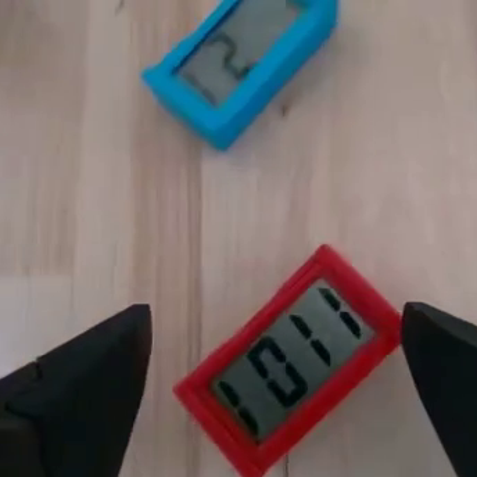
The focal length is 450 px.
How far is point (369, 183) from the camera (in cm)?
14.7
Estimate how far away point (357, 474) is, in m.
0.132
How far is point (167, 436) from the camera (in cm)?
14.3
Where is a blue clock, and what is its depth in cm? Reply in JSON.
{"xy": [240, 63], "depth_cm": 15.1}
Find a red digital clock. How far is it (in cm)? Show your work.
Location: (291, 357)
Edge pixels: (212, 439), (369, 285)
Span in the image = √((369 − 212)² + (439 − 285)²) = 220 px
Physical span ≈ 6.2 cm
Depth = focal length × physical span / span in the image = 450 × 6.2 / 220 = 12.7 cm
